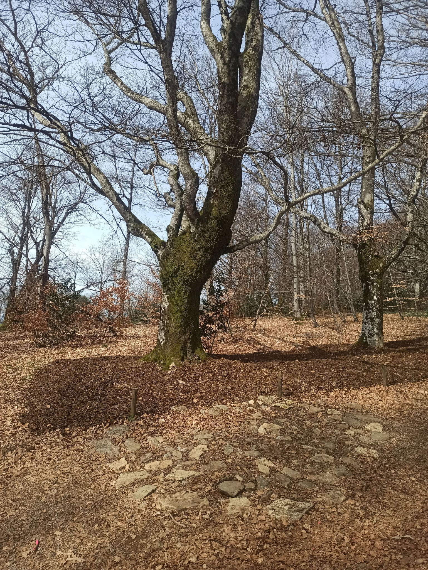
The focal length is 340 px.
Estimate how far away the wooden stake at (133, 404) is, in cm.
423.0
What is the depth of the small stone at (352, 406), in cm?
479.3
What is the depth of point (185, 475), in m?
3.201
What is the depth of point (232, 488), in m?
2.930
